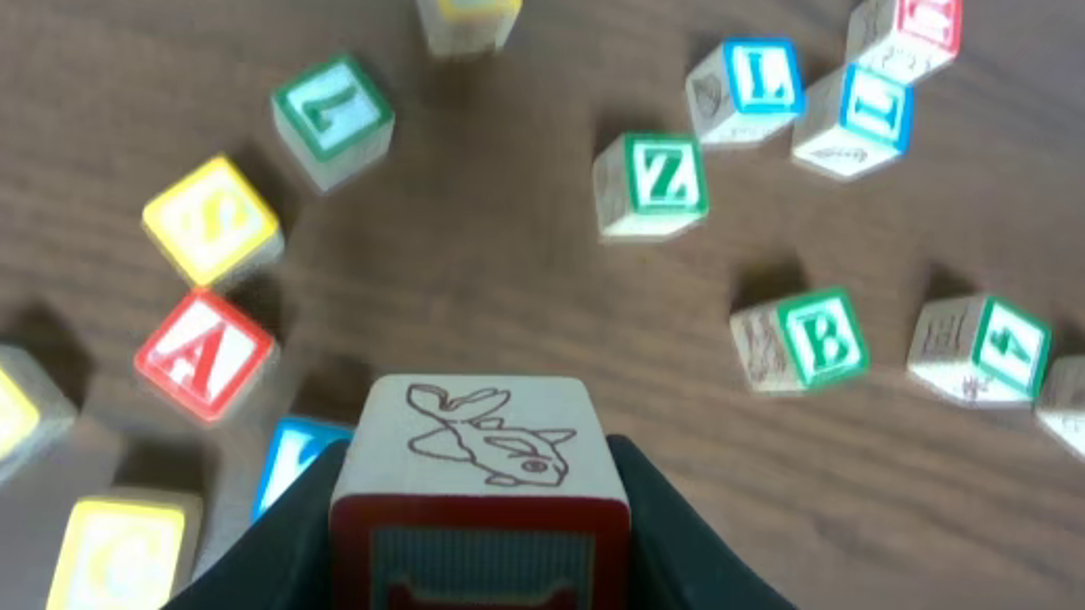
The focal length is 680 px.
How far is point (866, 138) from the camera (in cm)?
25.9
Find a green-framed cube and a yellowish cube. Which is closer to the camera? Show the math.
Green-framed cube: at (651, 186), depth ≈ 23.6 cm
Yellowish cube: at (208, 220), depth ≈ 20.5 cm
Compare the depths: 20.5 < 23.6
Closer: yellowish cube
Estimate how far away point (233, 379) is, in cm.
19.6
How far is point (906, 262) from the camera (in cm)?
28.5
